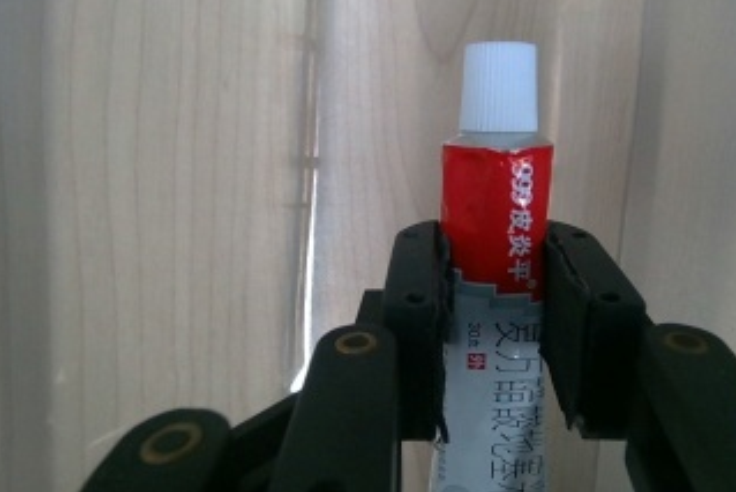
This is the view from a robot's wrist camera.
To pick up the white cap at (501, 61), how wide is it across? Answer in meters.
roughly 0.014 m
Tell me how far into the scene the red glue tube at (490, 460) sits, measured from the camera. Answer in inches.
About 3.9 in.
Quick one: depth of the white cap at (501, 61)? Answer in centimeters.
9.5 cm, roughly.
